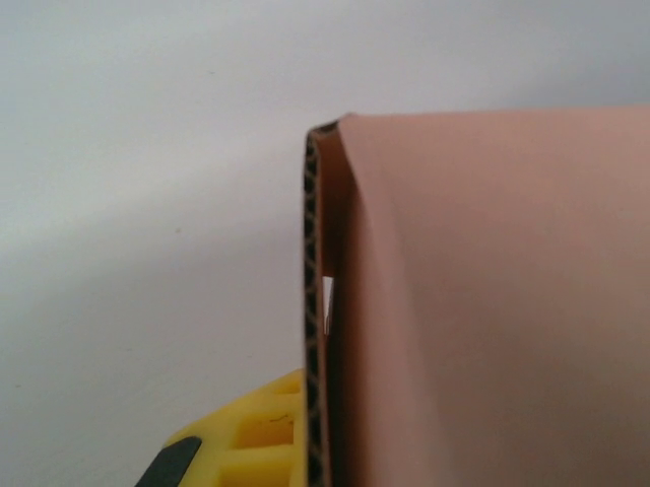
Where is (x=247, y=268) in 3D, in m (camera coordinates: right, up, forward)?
(-0.029, -0.010, 0.157)

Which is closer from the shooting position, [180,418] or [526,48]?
[180,418]

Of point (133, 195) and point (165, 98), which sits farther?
point (165, 98)

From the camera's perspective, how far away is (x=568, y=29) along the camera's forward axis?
0.995ft

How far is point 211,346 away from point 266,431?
7.1 centimetres

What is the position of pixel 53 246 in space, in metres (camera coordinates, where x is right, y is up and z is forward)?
(-0.106, -0.001, 0.156)

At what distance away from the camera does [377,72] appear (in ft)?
0.81

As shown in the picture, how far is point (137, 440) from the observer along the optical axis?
118mm

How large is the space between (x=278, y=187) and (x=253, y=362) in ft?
0.27

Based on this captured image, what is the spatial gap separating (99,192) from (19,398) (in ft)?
0.29

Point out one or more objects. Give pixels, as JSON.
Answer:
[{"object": "card", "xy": [488, 305]}]

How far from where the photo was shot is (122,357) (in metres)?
0.13

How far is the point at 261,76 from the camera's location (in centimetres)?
23.6

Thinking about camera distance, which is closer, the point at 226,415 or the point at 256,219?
the point at 226,415

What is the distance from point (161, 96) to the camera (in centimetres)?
21.8

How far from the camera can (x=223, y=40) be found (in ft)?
0.85

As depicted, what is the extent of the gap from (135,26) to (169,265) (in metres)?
0.20

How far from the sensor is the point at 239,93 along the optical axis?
0.22 meters
